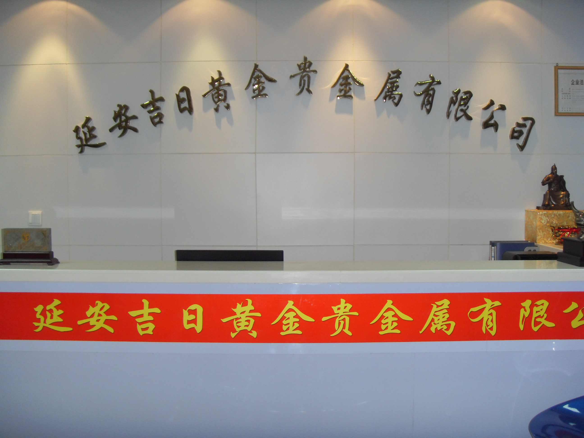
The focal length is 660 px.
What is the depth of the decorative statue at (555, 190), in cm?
407.0
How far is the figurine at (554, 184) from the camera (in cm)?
407.0
